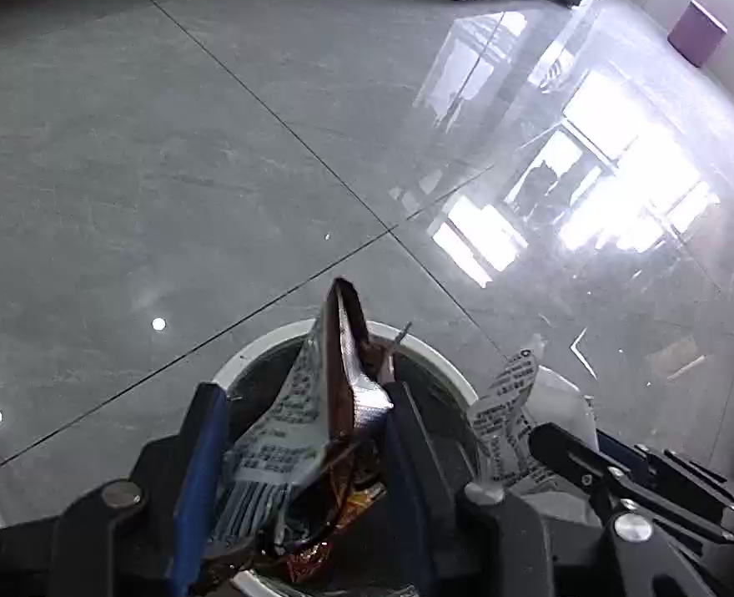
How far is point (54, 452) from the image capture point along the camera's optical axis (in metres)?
0.503

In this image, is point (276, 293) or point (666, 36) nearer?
point (276, 293)

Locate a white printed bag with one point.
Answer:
(508, 411)

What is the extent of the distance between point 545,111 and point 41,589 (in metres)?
1.502

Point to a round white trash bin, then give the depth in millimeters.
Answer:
(262, 356), 387 millimeters

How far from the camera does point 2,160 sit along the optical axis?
25.78 inches

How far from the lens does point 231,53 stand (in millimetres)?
976

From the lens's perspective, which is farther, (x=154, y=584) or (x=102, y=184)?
(x=102, y=184)

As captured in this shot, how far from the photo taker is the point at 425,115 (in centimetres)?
109.1

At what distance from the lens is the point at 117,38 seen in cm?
88.5

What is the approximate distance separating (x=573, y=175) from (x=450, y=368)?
96.0 centimetres

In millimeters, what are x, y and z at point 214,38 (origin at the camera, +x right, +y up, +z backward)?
(-323, 570, -986)

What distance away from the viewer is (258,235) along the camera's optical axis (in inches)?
30.16

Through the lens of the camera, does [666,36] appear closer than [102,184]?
No

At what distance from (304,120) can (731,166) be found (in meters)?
2.073

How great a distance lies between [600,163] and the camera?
129.6 centimetres

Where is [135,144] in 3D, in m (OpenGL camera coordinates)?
(-0.384, 0.256, -0.767)

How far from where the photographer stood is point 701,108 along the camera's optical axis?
2.151 metres

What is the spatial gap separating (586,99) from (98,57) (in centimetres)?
144.8
